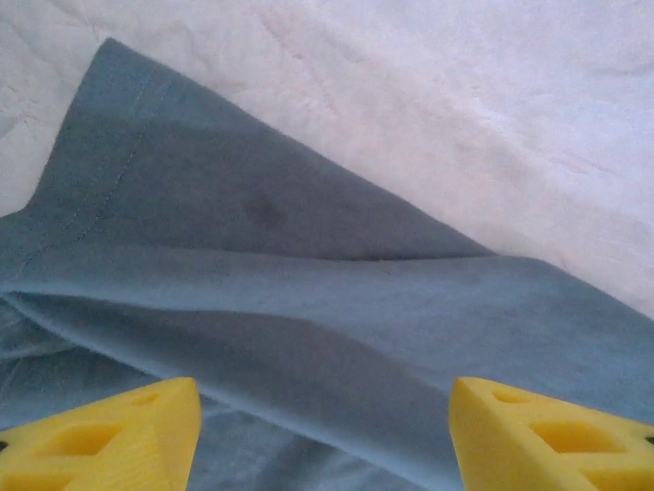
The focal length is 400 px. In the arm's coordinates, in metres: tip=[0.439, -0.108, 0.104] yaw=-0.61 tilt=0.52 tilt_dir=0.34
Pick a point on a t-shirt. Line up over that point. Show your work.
T-shirt: pixel (307, 296)
Where the gripper would land: (266, 329)
Error right in the image ≈ 0.016 m
Error up in the image ≈ 0.012 m
Image right, in the arm's axes = (cos(yaw), sin(yaw)) = (cos(-0.61), sin(-0.61)) = (0.820, -0.573)
Image up, in the arm's axes = (-sin(yaw), cos(yaw)) = (0.573, 0.820)
Move = error right × image right + error up × image up = 0.016 × (0.820, -0.573) + 0.012 × (0.573, 0.820) = (0.020, 0.001) m
New position = tip + move = (0.439, -0.108) + (0.020, 0.001) = (0.459, -0.107) m
Length of the move = √(0.020² + 0.001²) = 0.02002 m
Lined up to begin with (within 0.02 m)? 0.02002 ≥ 0.02, so no
